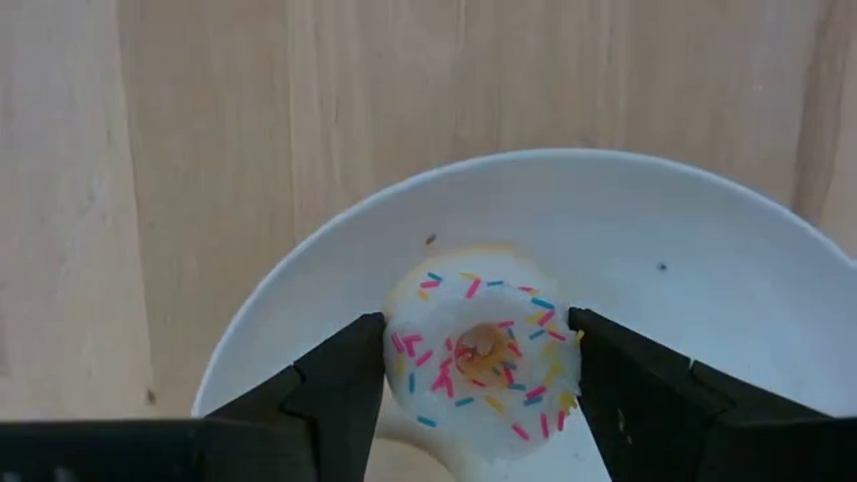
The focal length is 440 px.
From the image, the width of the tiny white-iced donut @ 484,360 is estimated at 4.2 cm.
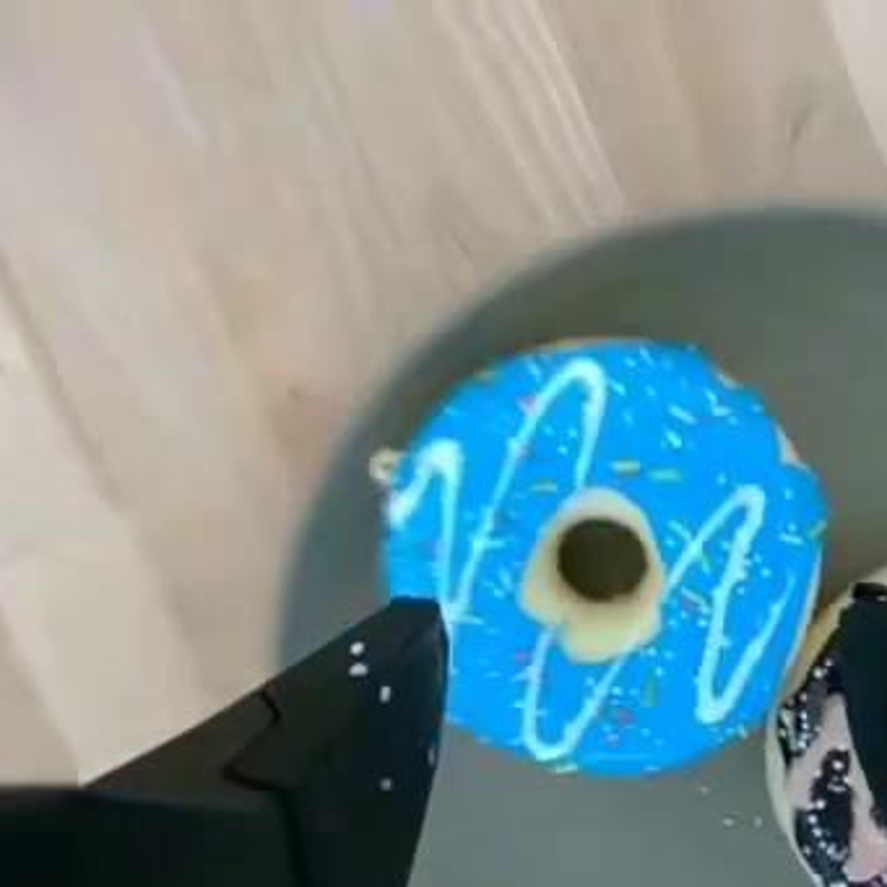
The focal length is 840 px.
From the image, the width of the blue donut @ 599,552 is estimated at 8.3 cm.
